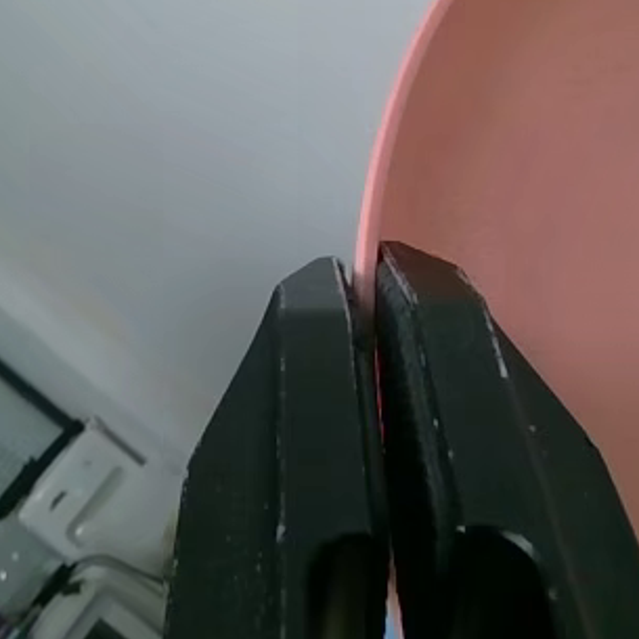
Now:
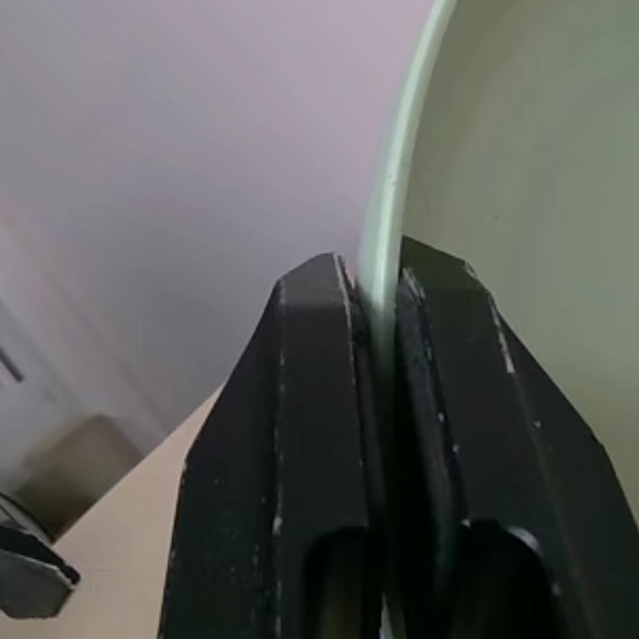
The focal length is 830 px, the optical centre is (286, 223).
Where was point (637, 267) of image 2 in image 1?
hidden
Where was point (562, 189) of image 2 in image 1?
hidden
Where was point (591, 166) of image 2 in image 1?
hidden
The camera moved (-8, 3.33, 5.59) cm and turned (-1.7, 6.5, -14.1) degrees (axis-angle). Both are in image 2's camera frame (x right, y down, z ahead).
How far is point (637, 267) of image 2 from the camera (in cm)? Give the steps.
Match in image 1: hidden, so can't triangulate
Depth by eye ≈ 13.4 cm
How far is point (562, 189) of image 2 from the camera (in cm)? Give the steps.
Match in image 1: hidden, so can't triangulate
Depth by eye ≈ 12.9 cm
